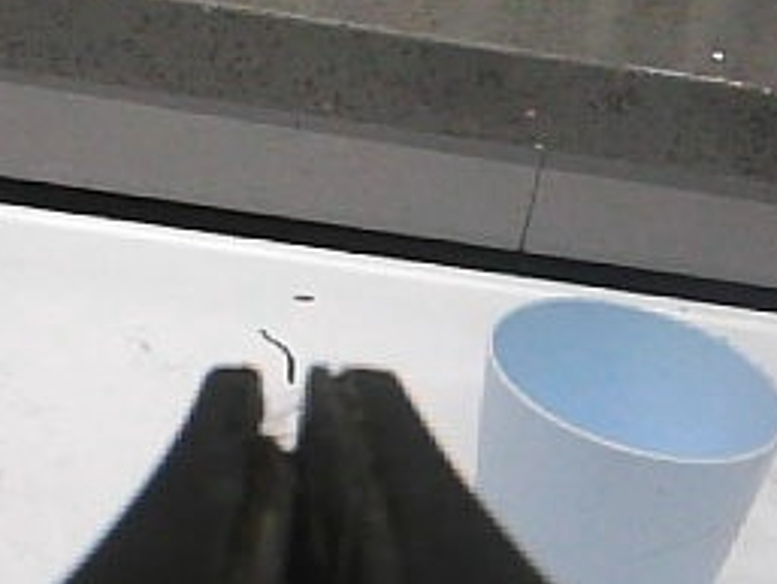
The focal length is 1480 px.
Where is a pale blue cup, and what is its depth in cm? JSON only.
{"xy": [654, 497], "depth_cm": 35.0}
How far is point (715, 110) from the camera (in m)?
0.57
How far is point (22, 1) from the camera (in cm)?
56.4
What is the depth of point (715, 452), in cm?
40.0
